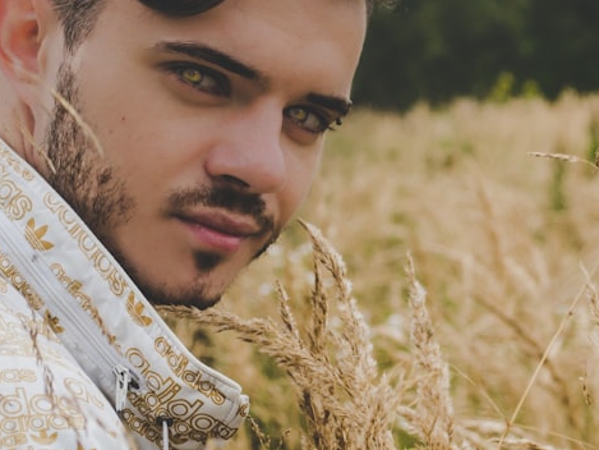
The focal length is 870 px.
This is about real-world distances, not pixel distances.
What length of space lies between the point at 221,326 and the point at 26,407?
0.56m

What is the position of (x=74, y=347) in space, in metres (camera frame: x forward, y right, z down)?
(1.21, -0.30, 0.16)

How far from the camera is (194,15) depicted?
4.74 feet

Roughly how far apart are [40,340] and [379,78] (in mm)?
28570

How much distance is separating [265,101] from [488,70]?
107 feet

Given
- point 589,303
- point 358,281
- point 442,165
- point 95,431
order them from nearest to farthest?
1. point 95,431
2. point 589,303
3. point 358,281
4. point 442,165

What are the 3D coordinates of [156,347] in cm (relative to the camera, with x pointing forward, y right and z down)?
(123, -19, 17)

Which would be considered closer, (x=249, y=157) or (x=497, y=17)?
(x=249, y=157)

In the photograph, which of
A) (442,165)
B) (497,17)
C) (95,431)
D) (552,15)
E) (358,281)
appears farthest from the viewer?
(552,15)

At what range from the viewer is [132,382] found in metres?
1.23

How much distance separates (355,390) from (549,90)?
120 feet

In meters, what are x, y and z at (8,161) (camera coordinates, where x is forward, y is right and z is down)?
(1.28, -0.41, -0.09)

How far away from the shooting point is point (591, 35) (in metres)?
37.1

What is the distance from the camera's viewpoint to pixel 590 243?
4.51m

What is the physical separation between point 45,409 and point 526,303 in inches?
80.5

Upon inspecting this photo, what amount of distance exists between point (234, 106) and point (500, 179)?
22.4 ft

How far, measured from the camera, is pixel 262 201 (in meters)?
1.51

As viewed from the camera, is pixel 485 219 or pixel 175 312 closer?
pixel 175 312

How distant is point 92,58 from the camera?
4.86 feet

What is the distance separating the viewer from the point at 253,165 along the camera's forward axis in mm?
1465

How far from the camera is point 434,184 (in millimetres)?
7070

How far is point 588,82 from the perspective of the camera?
3675cm

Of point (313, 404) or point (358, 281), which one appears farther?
point (358, 281)
